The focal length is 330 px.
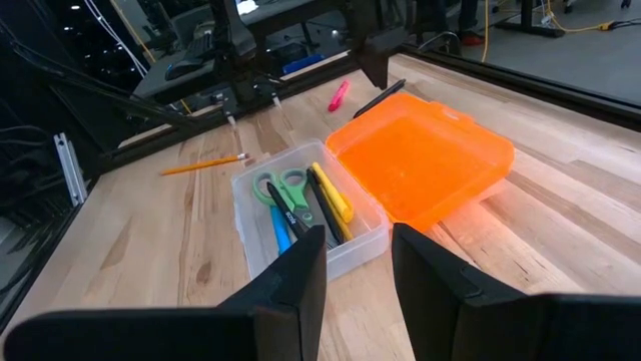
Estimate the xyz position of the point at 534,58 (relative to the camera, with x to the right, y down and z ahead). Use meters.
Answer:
(1.570, -0.914, 2.426)

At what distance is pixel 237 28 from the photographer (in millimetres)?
622

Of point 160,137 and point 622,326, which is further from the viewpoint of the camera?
point 160,137

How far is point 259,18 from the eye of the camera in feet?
3.171

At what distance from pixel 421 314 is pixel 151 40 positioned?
3898 millimetres

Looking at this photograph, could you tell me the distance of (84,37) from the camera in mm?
2803

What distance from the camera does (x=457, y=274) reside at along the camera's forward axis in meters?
0.068

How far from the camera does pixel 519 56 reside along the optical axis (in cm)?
253.6

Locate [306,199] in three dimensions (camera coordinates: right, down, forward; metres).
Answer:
(-0.024, 0.023, 0.393)

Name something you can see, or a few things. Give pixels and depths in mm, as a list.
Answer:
- blue pen (278,233): 343 mm
- yellow pen (334,196): 368 mm

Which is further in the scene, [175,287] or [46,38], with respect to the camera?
[46,38]

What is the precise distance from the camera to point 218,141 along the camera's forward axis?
64.6 cm

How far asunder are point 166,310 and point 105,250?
0.514 metres

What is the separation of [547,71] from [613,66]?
343 millimetres

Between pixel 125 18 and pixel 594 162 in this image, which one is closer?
pixel 594 162

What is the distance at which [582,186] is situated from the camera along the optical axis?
0.969 ft

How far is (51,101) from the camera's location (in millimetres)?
607

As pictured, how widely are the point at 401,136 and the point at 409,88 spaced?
18.1 centimetres
